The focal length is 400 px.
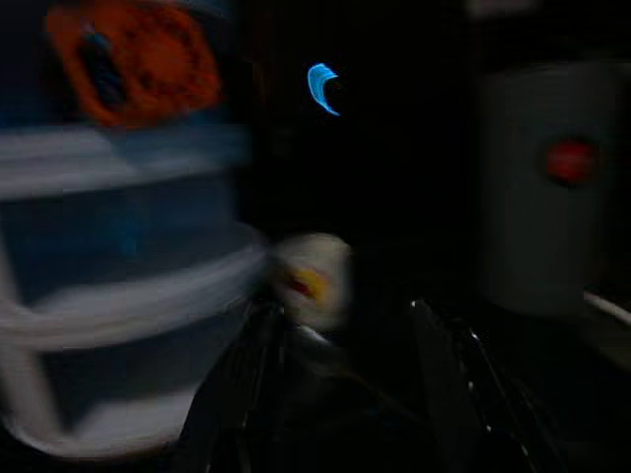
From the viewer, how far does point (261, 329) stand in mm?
90

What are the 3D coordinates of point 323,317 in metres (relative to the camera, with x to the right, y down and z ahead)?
(0.006, 0.096, 0.458)

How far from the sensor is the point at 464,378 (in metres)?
0.076

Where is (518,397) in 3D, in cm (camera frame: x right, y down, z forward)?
(3.6, 3.0, 7.2)

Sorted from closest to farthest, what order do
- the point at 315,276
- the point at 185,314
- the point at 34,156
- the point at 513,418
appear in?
the point at 513,418 < the point at 34,156 < the point at 185,314 < the point at 315,276

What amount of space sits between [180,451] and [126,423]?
0.329 metres

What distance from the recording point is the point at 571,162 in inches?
15.22

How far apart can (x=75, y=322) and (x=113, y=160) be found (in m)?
0.126

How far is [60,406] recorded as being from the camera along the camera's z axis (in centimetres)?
32.9

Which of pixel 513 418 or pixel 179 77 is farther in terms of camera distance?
pixel 179 77

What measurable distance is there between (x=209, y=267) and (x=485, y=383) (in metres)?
0.316

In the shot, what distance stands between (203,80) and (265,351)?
0.250m

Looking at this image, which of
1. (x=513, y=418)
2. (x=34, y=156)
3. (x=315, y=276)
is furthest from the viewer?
(x=315, y=276)

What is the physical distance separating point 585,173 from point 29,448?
21.86 inches

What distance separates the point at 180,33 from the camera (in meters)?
0.277

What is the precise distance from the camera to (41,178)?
9.85 inches

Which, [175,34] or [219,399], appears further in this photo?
[175,34]

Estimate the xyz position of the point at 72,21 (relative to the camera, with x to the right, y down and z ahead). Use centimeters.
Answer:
(-15.1, -13.0, 24.9)

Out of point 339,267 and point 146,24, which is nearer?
point 146,24

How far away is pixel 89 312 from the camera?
0.988 feet

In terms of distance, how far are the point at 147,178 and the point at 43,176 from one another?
0.060m

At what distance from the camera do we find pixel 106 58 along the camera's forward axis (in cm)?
25.2

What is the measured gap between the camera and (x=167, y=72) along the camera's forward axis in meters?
0.270
